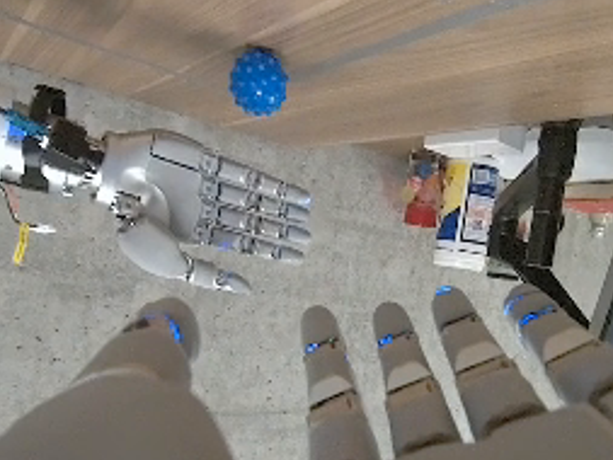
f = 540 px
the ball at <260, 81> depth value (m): 0.567
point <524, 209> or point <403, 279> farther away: point <403, 279>
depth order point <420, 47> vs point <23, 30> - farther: point <23, 30>
